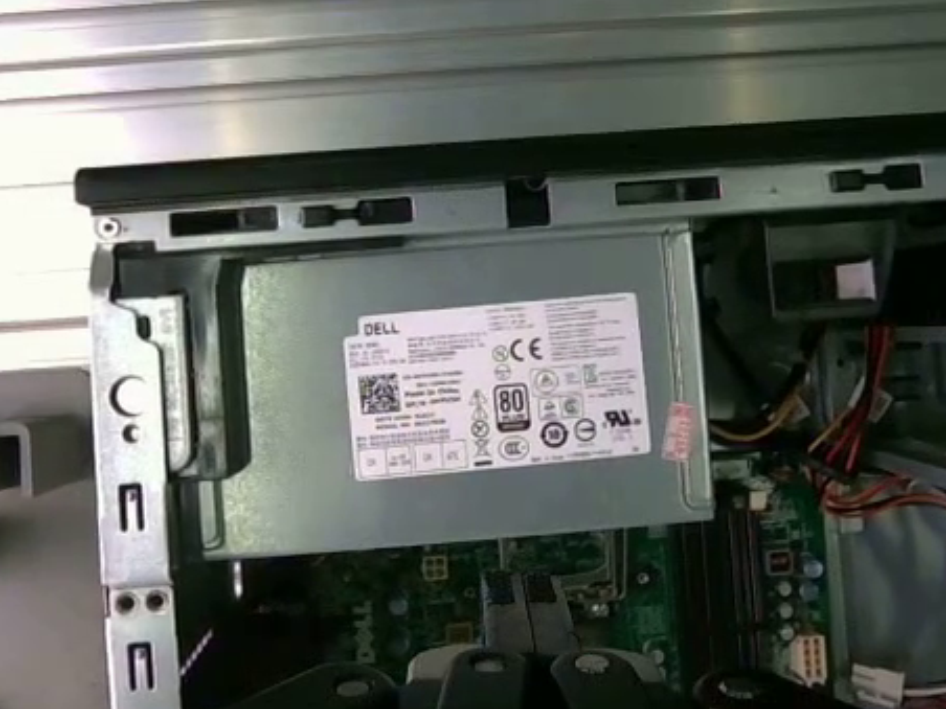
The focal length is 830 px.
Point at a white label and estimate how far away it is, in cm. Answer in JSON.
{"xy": [515, 383], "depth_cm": 21.7}
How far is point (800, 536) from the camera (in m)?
0.36
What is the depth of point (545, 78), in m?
0.38
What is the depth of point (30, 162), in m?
0.37
